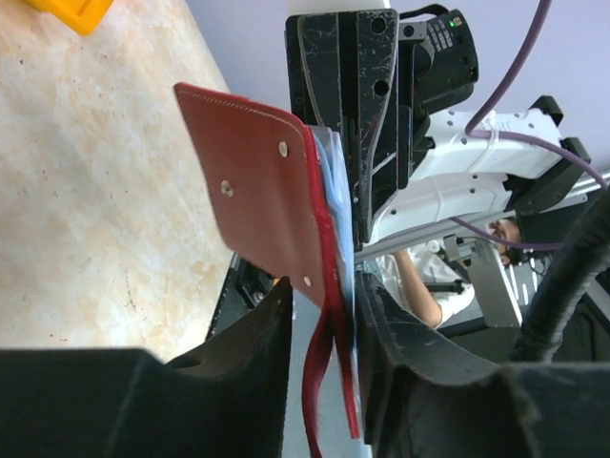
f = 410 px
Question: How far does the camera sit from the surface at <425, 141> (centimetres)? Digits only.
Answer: 37.5

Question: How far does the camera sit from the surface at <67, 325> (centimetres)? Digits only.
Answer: 25.8

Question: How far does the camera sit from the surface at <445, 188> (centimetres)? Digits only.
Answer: 50.4

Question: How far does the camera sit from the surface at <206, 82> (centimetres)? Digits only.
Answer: 61.3

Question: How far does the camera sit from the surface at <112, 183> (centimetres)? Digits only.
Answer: 34.1

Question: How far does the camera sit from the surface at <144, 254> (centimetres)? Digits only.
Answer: 35.0

